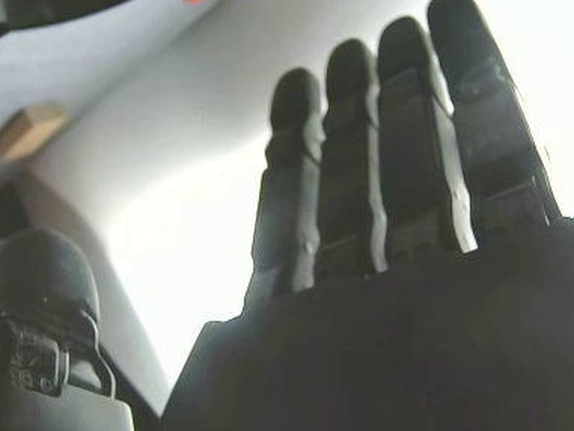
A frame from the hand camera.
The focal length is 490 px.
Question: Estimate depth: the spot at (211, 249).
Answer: The depth is 18.0 inches.

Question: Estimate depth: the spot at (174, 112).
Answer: The depth is 16.0 inches.

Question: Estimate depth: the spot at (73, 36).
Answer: The depth is 11.5 inches.

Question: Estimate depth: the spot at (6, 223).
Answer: The depth is 23.1 inches.

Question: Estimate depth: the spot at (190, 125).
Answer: The depth is 16.0 inches.

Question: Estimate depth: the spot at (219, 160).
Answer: The depth is 16.2 inches.

